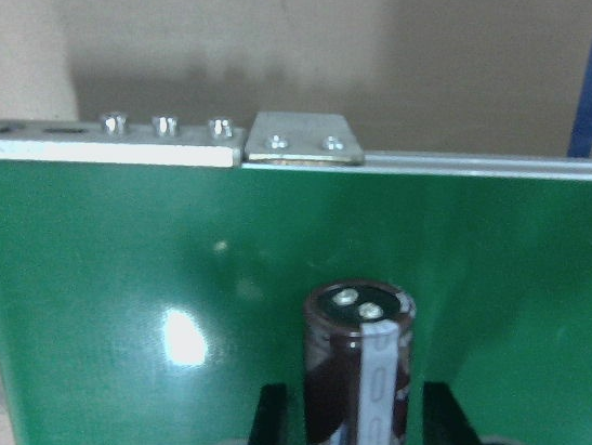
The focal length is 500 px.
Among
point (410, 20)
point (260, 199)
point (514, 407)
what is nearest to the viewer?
point (260, 199)

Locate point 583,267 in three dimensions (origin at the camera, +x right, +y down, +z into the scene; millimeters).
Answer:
(88, 14, 150)

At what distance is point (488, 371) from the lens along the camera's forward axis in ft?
0.536

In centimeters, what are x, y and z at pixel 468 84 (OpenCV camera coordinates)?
(6.9, -5.5, 19.8)

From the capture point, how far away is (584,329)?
0.158 m

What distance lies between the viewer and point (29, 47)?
0.633 ft

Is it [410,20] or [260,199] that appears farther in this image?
[410,20]

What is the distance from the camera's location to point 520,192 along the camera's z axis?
14.2cm

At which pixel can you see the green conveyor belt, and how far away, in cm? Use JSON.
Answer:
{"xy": [527, 276], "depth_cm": 15.1}

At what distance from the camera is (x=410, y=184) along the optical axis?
14.0 cm

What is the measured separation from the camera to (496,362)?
162mm

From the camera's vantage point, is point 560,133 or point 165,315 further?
point 560,133

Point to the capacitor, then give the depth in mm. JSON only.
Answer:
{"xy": [358, 394], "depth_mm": 128}

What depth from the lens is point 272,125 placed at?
175 mm

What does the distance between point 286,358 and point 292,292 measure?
0.079ft

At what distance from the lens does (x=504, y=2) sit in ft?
0.616

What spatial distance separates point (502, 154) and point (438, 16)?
0.062 meters

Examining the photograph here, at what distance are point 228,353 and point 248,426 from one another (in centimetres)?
3.0

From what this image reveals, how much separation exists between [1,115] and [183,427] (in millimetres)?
139
